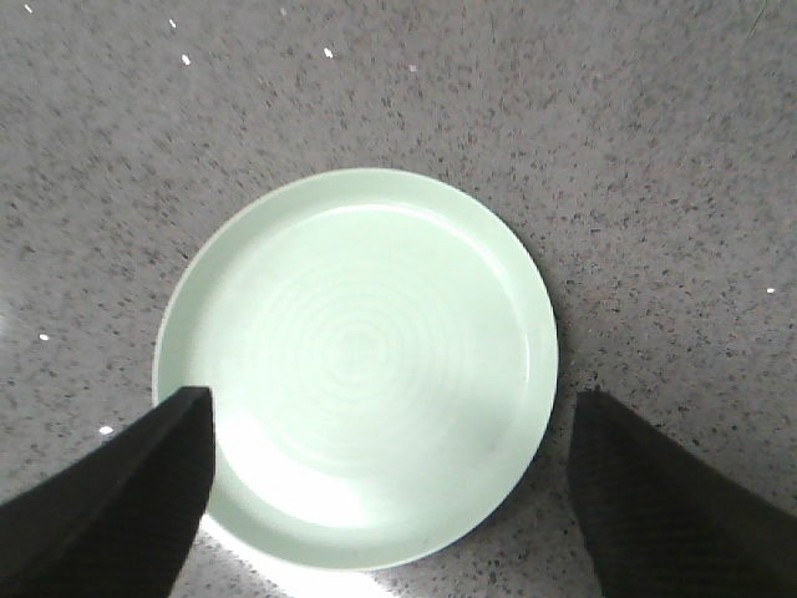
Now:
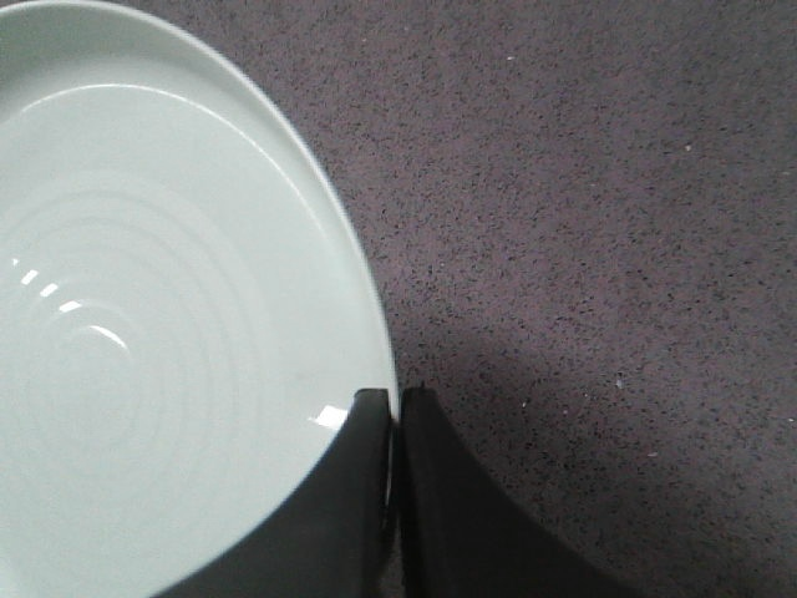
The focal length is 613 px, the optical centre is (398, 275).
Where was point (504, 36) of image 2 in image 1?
[416, 31]
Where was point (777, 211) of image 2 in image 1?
[728, 333]
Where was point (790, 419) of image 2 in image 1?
out of view
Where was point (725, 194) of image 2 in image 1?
[665, 302]
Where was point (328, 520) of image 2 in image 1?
on the gripper
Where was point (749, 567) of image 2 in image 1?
out of view
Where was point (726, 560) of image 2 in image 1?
out of view
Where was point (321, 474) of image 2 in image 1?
on the gripper
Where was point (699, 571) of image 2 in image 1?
out of view
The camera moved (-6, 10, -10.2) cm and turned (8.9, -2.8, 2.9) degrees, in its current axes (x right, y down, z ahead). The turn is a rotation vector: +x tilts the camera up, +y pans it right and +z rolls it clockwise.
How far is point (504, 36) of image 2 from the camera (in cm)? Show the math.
Match in image 1: (416, 31)
Lens distortion: small
With the camera's turn undone = (416, 31) rotated by (-8.9, 2.8, -2.9) degrees = (435, 134)
Shift in y = 134 - 36 = 98 px
Pixels from centre = 134 - 275 = -141 px
Depth = (focal length × move down - pixels from centre × move ahead) / shift = (613 × 10 - (-141) × (-10.2)) / 98 = (6130 - 1438.2) / 98 = 4691.8 / 98 = 47.9 cm
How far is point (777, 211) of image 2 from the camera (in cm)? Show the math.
Match in image 1: (728, 333)
Lens distortion: small
With the camera's turn undone = (728, 333) rotated by (-8.9, 2.8, -2.9) degrees = (782, 416)
Shift in y = 416 - 211 = 205 px
Pixels from centre = 416 - 275 = 141 px
Depth = (focal length × move down - pixels from centre × move ahead) / shift = (613 × 10 - 141 × (-10.2)) / 205 = (6130 - (-1438.2)) / 205 = 7568.2 / 205 = 36.9 cm
